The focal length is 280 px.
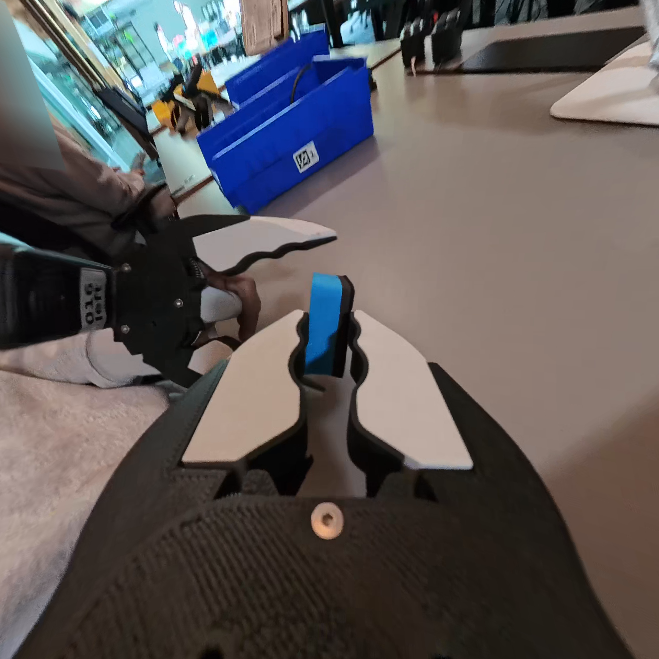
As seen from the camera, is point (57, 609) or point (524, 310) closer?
point (57, 609)

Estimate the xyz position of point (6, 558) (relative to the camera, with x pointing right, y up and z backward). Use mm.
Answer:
(-183, -129, -156)

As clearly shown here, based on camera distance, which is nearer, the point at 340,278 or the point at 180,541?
the point at 180,541

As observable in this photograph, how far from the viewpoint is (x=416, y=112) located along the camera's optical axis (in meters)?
0.478

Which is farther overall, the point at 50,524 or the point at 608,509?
the point at 50,524

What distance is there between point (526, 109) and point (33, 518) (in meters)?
0.649

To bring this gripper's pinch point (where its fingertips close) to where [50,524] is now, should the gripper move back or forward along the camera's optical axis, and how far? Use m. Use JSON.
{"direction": "forward", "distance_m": 0.025}

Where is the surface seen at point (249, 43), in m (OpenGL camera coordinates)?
(-0.306, 1.094, -1.059)

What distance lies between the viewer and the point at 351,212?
37.8cm

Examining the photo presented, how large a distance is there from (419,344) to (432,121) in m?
0.411

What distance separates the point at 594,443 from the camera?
0.155 meters

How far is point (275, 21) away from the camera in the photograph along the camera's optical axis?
911 millimetres

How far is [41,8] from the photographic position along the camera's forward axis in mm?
3602

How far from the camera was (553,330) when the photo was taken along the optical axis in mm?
197

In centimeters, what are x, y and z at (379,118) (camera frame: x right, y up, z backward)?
(9.5, 40.0, -52.4)

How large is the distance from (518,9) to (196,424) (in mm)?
2298

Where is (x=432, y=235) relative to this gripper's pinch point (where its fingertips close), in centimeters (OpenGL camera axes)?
(11.2, 9.4, -15.1)

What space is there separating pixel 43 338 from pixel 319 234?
14.7cm

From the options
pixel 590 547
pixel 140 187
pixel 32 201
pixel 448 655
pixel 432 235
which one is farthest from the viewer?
pixel 140 187

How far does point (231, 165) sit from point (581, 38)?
0.556 metres

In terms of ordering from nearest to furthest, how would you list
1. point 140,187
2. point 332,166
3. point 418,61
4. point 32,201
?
point 332,166 < point 418,61 < point 32,201 < point 140,187

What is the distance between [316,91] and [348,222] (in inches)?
8.34

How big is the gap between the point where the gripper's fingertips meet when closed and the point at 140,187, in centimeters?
102.6

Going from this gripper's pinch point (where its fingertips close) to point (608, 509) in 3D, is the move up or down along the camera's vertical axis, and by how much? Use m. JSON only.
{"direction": "down", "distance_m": 0.098}

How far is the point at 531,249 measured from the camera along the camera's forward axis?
0.241m

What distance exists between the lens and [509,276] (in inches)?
9.20

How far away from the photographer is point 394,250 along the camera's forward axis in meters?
0.304
